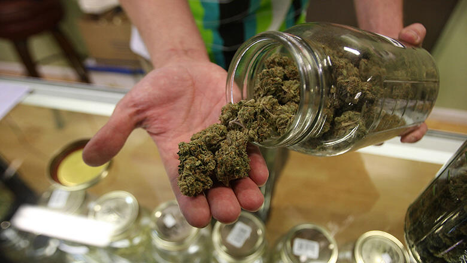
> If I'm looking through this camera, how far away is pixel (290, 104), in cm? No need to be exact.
~34 cm.
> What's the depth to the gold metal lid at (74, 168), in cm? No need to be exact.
~49 cm.
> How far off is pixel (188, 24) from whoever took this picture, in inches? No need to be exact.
~18 in.
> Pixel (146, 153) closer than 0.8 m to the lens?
Yes.
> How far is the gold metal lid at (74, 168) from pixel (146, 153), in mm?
~106 mm.
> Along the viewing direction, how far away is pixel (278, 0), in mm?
~497 mm.
